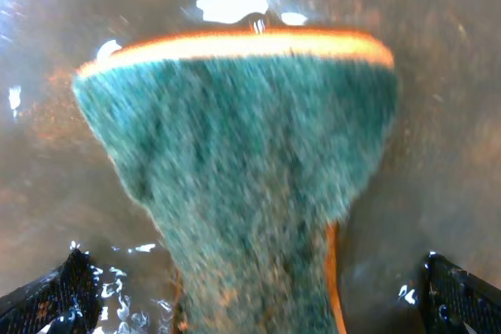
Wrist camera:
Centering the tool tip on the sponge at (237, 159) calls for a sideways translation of 0.4 centimetres to the left.
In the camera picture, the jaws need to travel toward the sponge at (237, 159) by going up.
